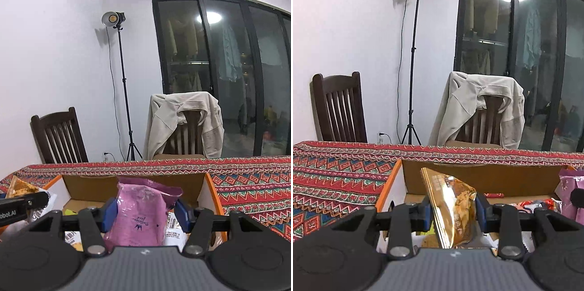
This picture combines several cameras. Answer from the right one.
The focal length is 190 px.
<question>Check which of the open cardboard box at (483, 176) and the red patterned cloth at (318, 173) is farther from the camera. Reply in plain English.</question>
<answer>That would be the red patterned cloth.</answer>
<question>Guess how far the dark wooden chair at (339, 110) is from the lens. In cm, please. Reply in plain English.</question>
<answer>Maybe 79.9 cm.</answer>
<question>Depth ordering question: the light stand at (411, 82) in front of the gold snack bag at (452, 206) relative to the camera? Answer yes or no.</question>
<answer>No.</answer>
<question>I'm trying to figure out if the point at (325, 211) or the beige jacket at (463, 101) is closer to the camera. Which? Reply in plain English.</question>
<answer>The point at (325, 211), it seems.</answer>
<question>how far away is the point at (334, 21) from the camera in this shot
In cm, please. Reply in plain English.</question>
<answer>Somewhere near 62.7 cm.</answer>
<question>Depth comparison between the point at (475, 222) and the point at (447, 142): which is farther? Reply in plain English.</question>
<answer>the point at (447, 142)</answer>
